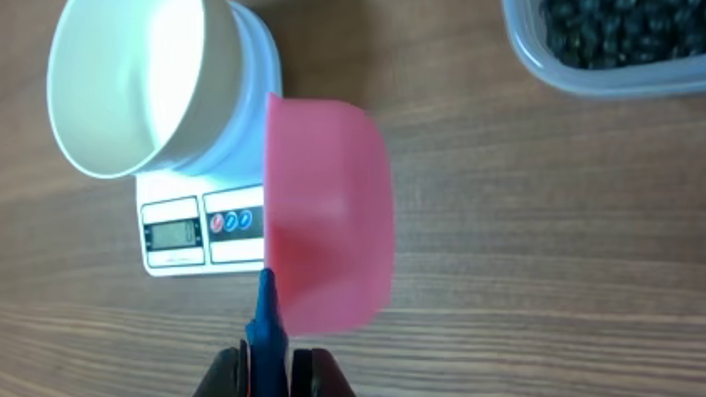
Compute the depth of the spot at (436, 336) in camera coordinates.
13.6 in.

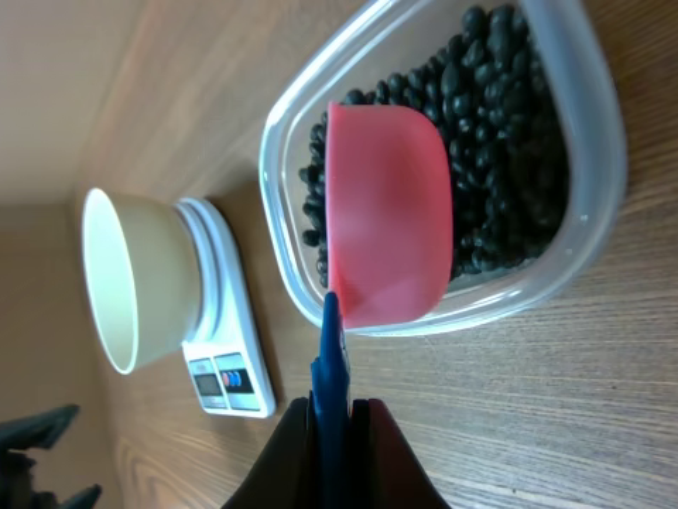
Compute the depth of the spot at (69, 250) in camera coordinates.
42.6 in.

